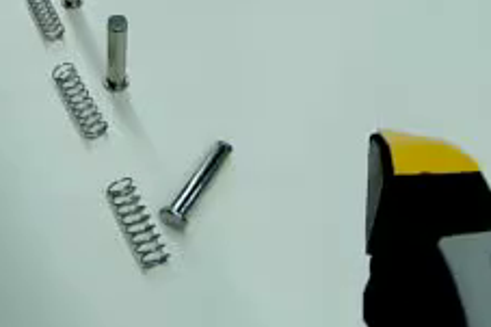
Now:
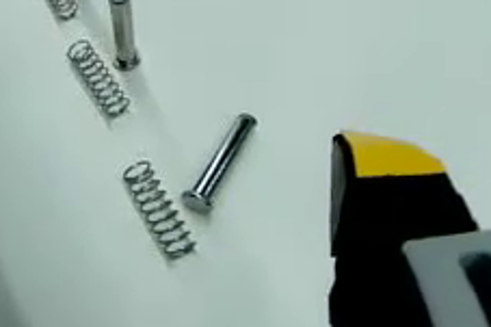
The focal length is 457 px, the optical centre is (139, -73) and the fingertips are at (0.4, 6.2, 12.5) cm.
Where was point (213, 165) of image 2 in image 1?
[189, 186]
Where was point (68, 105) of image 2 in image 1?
[47, 122]
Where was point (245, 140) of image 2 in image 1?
[221, 165]
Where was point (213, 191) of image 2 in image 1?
[188, 209]
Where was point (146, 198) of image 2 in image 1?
[127, 211]
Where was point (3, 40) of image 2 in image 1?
out of view
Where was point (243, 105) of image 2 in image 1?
[221, 131]
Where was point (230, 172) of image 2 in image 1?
[205, 193]
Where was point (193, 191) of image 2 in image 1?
[170, 208]
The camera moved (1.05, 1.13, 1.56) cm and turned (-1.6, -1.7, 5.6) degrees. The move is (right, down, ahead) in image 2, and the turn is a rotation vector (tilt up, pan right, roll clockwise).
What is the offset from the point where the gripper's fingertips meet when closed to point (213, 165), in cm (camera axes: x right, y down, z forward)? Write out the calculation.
In image 1: (189, 186)
Lens distortion: too large to triangulate
Estimated depth ~ 19.9 cm
Right of the camera ~ 3.6 cm
Down from the camera ~ 11.6 cm
Offset = (right, down, depth) - fingertips = (3.6, 11.6, 19.9) - (0.4, 6.2, 12.5) = (3.2, 5.4, 7.4) cm
Between the fingers? no
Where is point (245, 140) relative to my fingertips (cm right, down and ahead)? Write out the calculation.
In image 1: (221, 165)
Lens distortion: too large to triangulate
Estimated depth ~ 21.9 cm
Right of the camera ~ 5.6 cm
Down from the camera ~ 11.2 cm
Offset = (right, down, depth) - fingertips = (5.6, 11.2, 21.9) - (0.4, 6.2, 12.5) = (5.2, 5.0, 9.4) cm
Between the fingers? no
